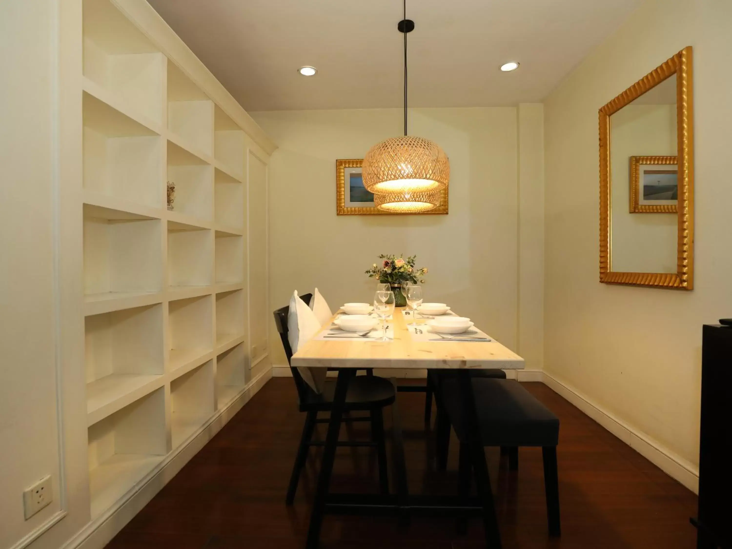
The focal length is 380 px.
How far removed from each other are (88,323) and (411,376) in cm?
267

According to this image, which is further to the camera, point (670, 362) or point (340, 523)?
point (670, 362)

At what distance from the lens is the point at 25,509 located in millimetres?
1172

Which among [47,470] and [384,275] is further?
[384,275]

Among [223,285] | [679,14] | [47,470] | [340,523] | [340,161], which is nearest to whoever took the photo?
[47,470]

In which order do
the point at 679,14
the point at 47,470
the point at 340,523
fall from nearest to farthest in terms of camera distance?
the point at 47,470
the point at 340,523
the point at 679,14

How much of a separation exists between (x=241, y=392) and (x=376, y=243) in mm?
1780

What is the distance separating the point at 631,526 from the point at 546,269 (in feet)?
7.45

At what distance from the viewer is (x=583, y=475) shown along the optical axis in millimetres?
1968

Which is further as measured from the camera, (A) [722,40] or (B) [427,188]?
(B) [427,188]

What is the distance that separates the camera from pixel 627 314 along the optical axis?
2355 millimetres

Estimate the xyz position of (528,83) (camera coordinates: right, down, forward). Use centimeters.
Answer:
(135, -160, 315)

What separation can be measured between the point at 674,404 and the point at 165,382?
104 inches

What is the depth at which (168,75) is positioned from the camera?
211 cm

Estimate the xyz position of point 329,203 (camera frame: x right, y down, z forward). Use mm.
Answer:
(-359, -692, 3684)

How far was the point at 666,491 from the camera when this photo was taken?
6.01 feet

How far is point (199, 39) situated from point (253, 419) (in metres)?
2.61

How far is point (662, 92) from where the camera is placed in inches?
79.4

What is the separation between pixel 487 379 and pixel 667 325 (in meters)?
1.02

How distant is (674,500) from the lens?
5.77 ft

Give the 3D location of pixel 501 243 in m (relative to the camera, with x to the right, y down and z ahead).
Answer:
(1.29, -0.30, 3.61)

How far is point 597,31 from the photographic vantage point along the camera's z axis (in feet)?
8.03

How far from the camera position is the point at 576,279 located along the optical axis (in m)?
2.96
